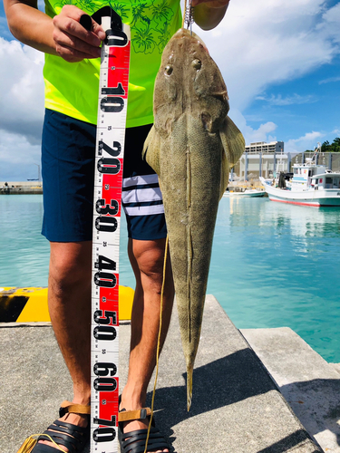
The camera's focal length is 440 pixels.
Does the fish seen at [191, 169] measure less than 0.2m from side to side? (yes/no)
yes
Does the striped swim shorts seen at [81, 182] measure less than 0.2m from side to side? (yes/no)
no
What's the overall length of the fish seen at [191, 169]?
708mm
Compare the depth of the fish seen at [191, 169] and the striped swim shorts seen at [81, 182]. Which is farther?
the striped swim shorts
